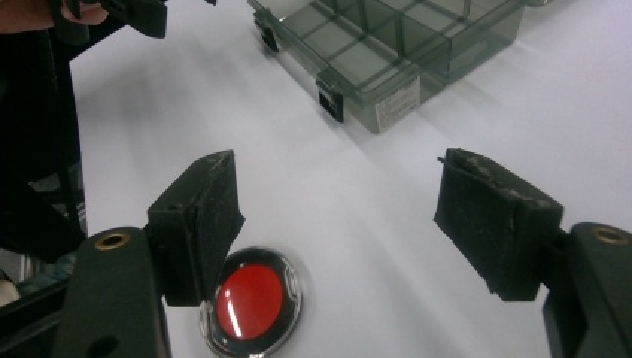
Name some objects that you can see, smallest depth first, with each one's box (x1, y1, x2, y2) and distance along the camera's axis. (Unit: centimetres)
1. round red button: [216, 264, 283, 340], 17.6 cm
2. clear gray plastic organizer box: [249, 0, 525, 133], 26.1 cm

